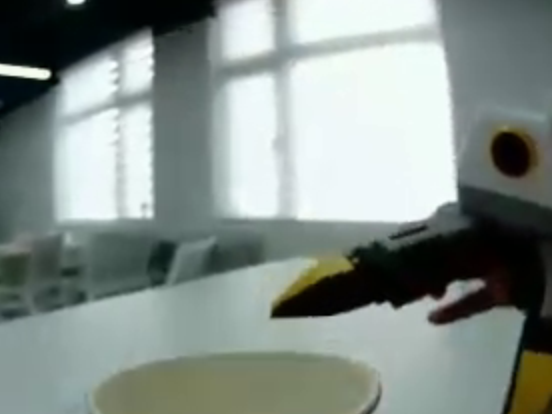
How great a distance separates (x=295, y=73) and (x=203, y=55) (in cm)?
84.3

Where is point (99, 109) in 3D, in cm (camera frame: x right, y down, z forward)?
(-170.5, -101.3, 386.4)

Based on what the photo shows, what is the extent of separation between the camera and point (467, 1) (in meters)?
2.19

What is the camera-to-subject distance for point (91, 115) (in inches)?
154.64

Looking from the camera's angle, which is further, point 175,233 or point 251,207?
point 175,233

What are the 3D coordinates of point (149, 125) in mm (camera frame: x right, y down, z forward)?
(-1065, -724, 3486)

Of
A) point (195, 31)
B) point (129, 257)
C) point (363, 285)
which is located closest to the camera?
point (363, 285)

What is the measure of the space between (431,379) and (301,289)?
1.793ft

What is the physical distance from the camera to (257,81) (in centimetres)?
295.4

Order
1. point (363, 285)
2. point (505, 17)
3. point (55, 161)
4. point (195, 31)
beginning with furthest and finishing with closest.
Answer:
point (55, 161) > point (195, 31) > point (505, 17) > point (363, 285)

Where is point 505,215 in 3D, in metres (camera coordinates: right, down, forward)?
(0.121, 0.000, 0.202)

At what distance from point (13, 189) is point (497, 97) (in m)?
5.31

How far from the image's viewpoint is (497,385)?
0.58 meters

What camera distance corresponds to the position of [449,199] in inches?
89.92

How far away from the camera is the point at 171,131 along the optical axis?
3.35 metres

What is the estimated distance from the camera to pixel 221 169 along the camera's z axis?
311.4 cm

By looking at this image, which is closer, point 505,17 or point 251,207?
point 505,17

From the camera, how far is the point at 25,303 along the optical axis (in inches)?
93.95

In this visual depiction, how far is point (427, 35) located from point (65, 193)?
3.72 m

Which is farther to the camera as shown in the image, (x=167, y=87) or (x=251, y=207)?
(x=167, y=87)

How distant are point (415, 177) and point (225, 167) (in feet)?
4.51

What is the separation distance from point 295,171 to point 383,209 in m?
0.65

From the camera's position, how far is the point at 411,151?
7.898 feet
